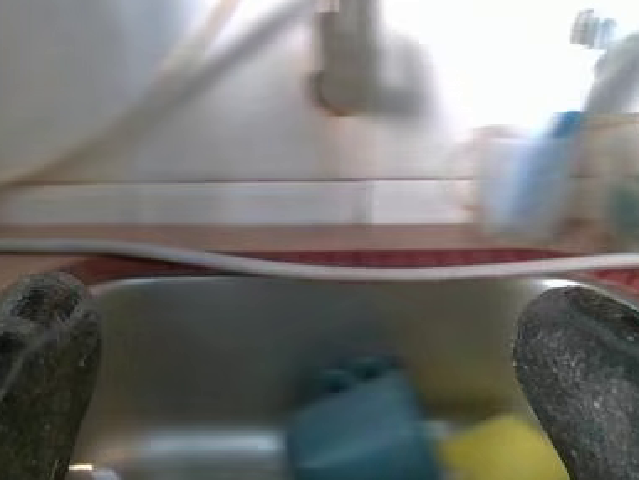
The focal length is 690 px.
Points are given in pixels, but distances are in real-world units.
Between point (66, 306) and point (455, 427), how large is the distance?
460 mm

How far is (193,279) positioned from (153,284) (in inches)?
1.12

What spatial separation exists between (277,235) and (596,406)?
0.445 m

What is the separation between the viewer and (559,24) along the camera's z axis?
0.518 meters

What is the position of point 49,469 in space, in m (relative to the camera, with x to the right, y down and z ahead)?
(-0.033, 0.028, 0.080)

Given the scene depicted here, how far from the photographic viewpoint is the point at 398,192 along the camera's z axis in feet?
1.807

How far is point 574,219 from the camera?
50.5 centimetres

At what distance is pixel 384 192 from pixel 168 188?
174mm

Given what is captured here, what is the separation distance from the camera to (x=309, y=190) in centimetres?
54.6

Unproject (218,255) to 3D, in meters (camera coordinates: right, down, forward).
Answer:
(-0.071, 0.011, 0.472)

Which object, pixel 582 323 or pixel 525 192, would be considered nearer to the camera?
pixel 582 323

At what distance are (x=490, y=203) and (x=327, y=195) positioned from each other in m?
0.126

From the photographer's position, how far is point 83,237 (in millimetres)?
510

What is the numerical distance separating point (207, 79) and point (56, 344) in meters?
0.458

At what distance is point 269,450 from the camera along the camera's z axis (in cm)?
49.3

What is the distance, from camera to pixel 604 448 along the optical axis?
3.30 inches

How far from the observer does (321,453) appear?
1.384 ft

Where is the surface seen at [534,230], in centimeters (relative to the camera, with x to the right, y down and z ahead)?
(15.3, -0.6, 49.9)

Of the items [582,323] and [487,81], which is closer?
[582,323]

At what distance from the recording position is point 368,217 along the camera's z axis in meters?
0.555
